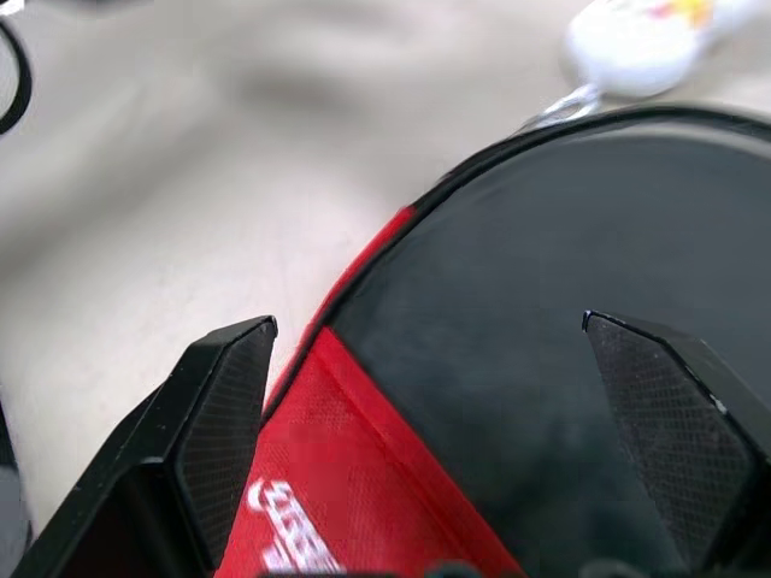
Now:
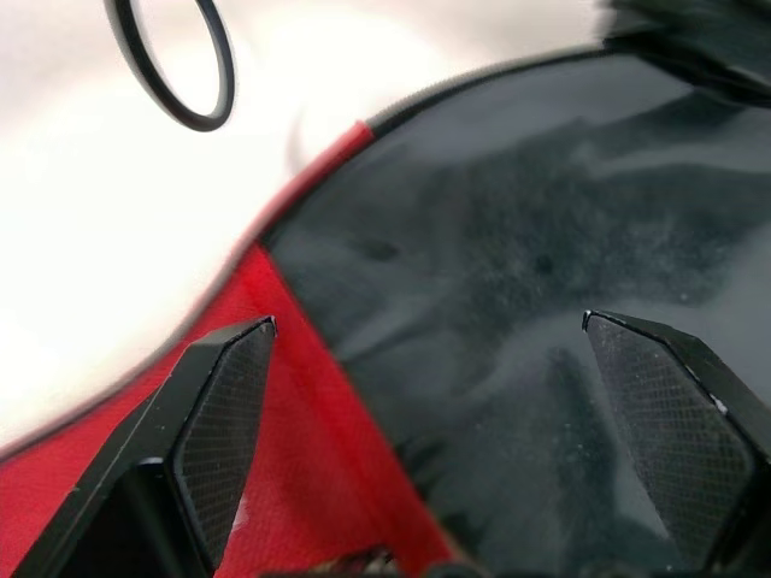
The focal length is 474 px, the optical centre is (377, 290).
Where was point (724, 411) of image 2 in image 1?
on the gripper
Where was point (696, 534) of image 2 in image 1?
on the gripper
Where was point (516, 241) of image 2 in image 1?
hidden
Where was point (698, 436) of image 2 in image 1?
on the gripper
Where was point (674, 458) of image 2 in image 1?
on the gripper
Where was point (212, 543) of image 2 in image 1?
on the gripper
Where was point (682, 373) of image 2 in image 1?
on the gripper
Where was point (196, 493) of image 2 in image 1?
on the gripper
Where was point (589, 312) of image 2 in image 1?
on the gripper
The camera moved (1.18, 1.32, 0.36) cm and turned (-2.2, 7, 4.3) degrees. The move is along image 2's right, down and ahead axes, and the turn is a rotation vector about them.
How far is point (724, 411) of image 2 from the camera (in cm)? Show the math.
Match in image 1: it moves with the camera, so can't triangulate
Depth ≈ 6.4 cm
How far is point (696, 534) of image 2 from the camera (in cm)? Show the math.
Match in image 1: it moves with the camera, so can't triangulate
Depth ≈ 6.9 cm
